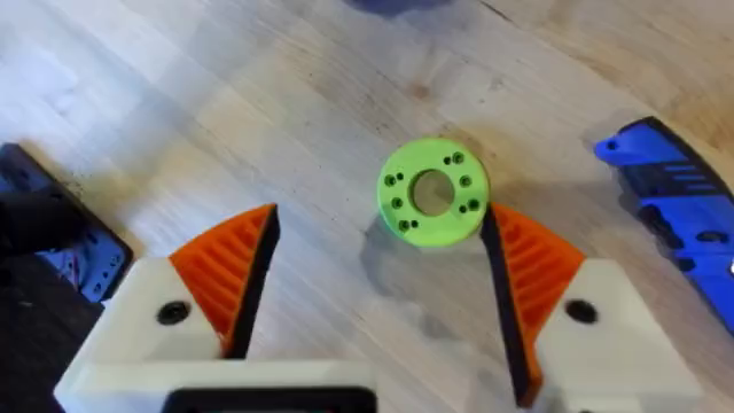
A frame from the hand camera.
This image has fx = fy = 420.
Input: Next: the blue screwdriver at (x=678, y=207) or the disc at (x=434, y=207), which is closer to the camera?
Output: The blue screwdriver.
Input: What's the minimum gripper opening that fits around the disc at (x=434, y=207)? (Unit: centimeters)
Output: 8.8 cm.
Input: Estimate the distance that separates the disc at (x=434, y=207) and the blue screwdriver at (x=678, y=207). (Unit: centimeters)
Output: 16.8 cm.
